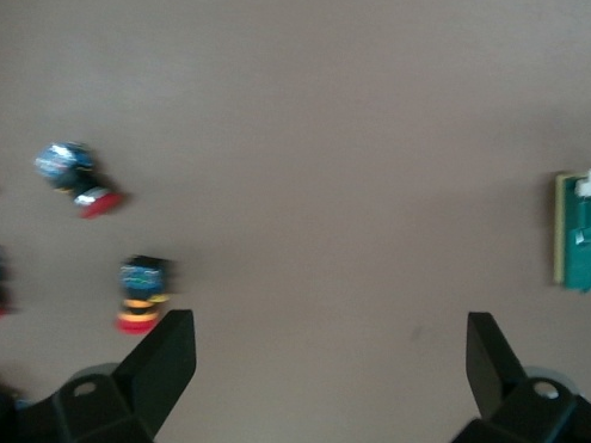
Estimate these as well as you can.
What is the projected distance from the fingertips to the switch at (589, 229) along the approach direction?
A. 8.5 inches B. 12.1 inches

B

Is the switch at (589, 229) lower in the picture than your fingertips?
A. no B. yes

A

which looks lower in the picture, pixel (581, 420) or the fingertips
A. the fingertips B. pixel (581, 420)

B

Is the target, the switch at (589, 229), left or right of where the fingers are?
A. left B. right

B

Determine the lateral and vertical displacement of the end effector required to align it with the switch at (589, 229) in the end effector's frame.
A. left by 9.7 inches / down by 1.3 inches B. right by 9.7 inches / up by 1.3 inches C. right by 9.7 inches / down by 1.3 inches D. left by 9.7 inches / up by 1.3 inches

C

